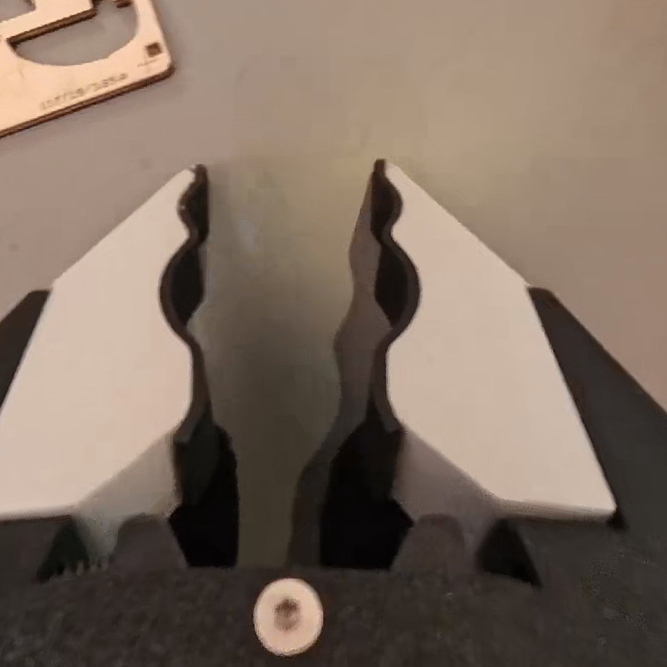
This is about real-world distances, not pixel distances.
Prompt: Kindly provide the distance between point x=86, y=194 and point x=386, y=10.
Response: around 10.3cm

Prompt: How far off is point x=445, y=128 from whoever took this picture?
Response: around 15.1cm

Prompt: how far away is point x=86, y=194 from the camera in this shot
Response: around 14.7cm

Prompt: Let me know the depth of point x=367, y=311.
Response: around 14.7cm

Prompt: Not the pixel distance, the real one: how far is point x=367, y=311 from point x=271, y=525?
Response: around 5.6cm

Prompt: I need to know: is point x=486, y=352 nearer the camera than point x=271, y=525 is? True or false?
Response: true

